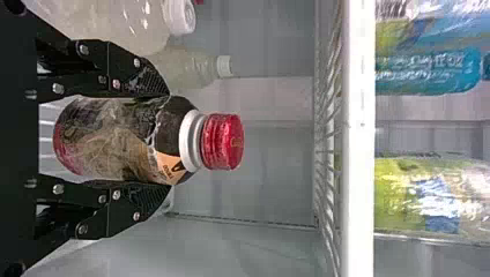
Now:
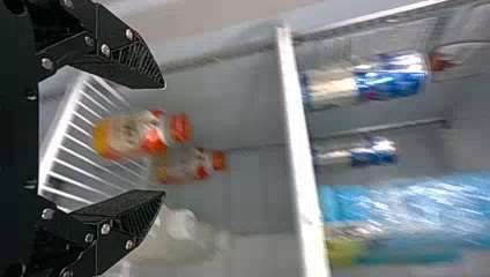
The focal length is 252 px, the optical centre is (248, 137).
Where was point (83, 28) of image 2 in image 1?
on the gripper
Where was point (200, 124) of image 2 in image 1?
out of view
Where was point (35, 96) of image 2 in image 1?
on the gripper
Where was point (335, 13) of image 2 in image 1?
out of view
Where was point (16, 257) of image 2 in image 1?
on the gripper
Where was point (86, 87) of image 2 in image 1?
out of view
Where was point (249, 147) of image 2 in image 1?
out of view
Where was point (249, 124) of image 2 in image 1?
out of view
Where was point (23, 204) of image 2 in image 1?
on the gripper
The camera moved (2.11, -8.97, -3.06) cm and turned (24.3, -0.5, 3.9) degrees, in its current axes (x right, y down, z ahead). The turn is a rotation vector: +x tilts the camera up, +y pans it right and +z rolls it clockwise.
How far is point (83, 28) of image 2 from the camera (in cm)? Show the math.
Match in image 1: it moves with the camera, so can't triangulate
Depth by eye ≈ 11.5 cm
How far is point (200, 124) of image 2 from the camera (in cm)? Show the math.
Match in image 1: out of view, so can't triangulate
Depth by eye ≈ 53.2 cm
